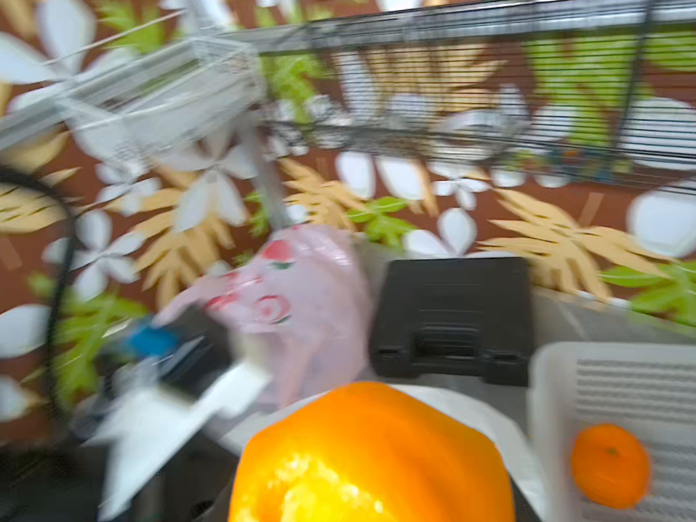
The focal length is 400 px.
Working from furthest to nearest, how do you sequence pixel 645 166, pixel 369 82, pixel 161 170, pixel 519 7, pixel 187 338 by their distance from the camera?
pixel 161 170 → pixel 369 82 → pixel 645 166 → pixel 519 7 → pixel 187 338

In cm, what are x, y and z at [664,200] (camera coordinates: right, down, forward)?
(39.0, -6.9, 47.1)

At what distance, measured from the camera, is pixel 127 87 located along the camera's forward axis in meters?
0.684

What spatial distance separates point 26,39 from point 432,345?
708mm

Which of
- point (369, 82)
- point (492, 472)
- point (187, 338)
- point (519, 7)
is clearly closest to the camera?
point (492, 472)

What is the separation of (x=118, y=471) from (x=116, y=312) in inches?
25.75

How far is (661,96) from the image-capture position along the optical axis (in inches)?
16.03

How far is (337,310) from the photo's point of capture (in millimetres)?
547

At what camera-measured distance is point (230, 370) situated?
19.1 cm

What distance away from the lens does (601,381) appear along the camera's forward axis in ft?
1.453

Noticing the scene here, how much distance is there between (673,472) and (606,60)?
1.373ft

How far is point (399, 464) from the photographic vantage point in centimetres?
6.8

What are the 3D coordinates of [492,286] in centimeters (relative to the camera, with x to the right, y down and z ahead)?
(21.6, 3.5, 58.0)

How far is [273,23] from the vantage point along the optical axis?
0.670 m

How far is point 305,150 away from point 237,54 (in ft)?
0.695

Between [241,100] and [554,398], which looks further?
[241,100]

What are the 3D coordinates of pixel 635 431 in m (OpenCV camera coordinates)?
(0.332, 0.183, 0.441)

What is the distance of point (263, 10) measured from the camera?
0.667m

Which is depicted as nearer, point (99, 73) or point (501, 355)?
point (501, 355)

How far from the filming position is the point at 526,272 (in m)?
0.583

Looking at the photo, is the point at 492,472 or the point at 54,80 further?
the point at 54,80

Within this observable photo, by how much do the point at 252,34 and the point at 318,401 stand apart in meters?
0.746

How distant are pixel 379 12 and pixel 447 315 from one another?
403 millimetres
